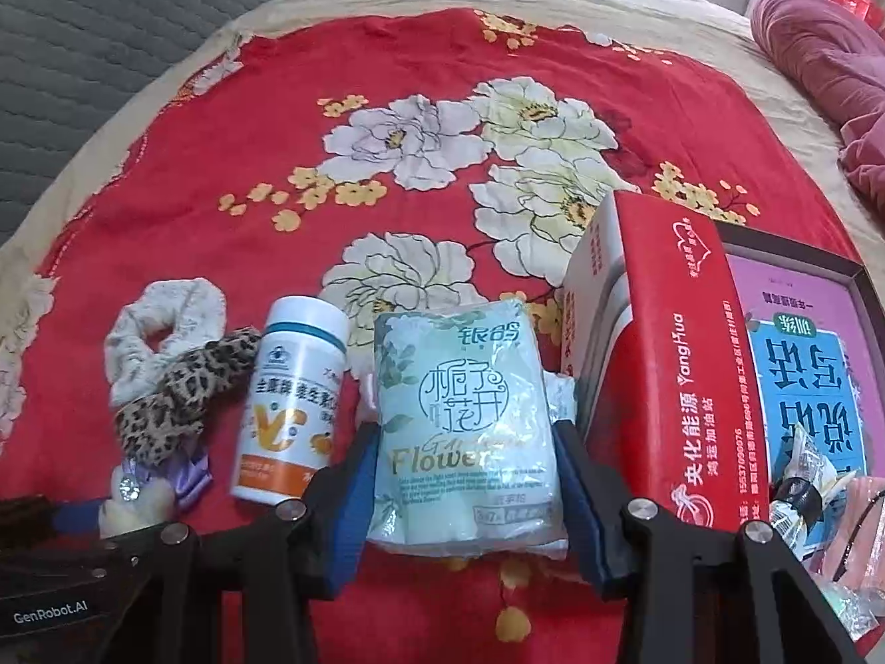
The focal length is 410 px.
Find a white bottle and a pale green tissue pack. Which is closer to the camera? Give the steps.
White bottle: at (293, 392), depth ≈ 17.9 cm
Pale green tissue pack: at (466, 468), depth ≈ 9.9 cm
Depths: 9.9 < 17.9
Answer: pale green tissue pack
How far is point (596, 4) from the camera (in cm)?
69.5
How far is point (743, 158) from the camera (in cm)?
36.5
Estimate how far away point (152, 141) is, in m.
0.38
